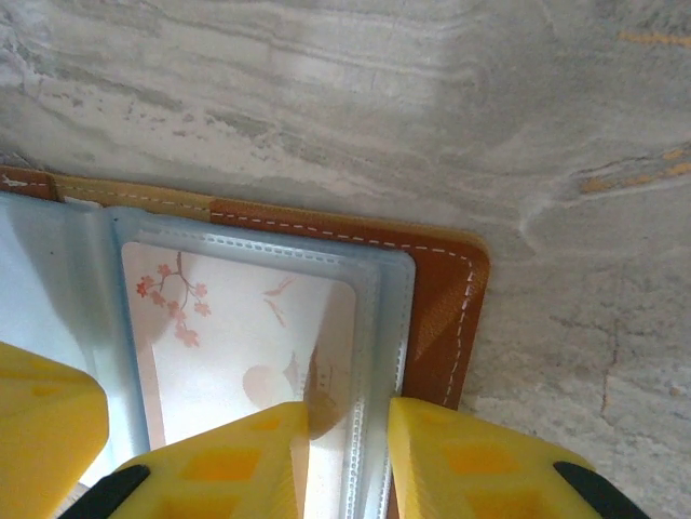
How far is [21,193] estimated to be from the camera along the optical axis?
10.6cm

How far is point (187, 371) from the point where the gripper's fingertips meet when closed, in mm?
43

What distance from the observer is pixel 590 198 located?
0.230ft

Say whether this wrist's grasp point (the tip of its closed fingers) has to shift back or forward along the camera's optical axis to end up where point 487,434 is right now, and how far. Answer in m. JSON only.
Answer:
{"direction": "back", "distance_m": 0.021}

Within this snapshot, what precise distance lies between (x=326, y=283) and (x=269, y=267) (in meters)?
0.01

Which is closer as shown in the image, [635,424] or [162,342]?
[635,424]

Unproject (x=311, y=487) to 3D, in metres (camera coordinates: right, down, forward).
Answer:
(-0.009, 0.057, 0.105)

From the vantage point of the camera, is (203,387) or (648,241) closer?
(648,241)

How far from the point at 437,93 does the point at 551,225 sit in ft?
0.10

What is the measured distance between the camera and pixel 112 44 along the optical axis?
0.09 m

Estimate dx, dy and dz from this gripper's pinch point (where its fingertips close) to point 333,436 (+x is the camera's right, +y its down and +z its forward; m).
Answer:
(-0.004, 0.005, 0.004)

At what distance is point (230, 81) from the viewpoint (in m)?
0.08

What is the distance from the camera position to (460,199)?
0.08 m

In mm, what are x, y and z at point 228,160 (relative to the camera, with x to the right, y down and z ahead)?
(-25, -21, 89)

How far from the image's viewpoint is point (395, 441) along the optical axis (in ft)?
0.28

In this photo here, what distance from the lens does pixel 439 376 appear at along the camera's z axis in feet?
0.29

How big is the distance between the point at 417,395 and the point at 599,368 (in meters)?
0.04

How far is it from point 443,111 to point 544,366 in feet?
0.17

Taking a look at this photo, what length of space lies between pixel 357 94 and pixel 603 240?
1.96 inches

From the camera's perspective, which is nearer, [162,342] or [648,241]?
[648,241]

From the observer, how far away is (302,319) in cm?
8.9

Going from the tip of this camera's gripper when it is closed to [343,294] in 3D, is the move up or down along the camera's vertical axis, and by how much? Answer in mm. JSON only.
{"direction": "up", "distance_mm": 29}

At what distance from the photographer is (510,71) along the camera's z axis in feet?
0.22

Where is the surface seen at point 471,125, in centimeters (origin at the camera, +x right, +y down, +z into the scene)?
(2.1, -2.3, 7.2)

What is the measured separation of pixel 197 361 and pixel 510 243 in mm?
76
